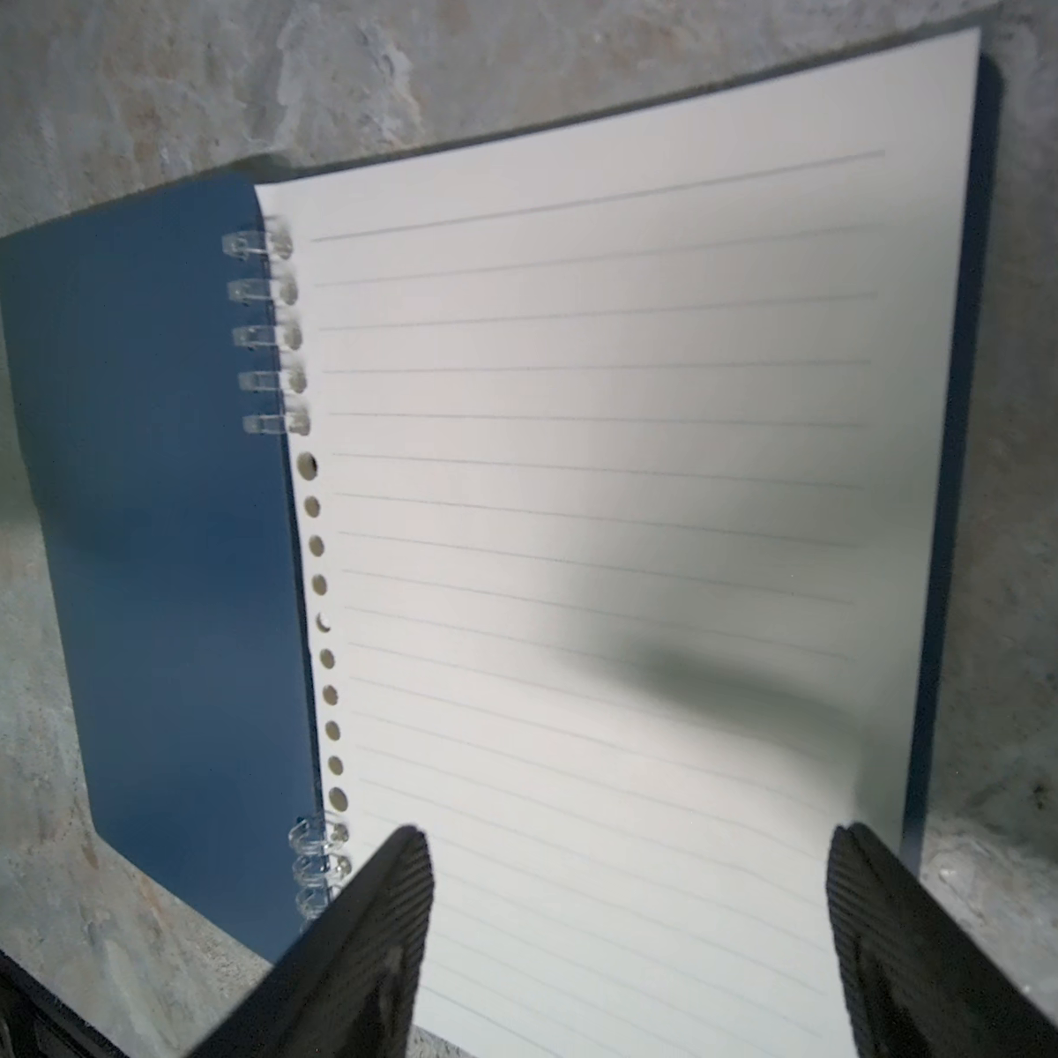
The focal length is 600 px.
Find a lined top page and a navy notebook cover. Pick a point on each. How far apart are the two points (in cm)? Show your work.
Lined top page: at (623, 354), depth: about 11.5 cm
Navy notebook cover: at (159, 490), depth: about 18.4 cm
Difference across the image: about 14.4 cm
Depth difference = 18.4 - 11.5 = 6.9 cm
Total distance = sqrt(difference across the image^2 + depth difference^2) = sqrt(14.4^2 + 6.9^2) = 16.0 cm
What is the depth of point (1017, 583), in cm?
9.5
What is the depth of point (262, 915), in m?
0.196
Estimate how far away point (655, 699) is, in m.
0.124
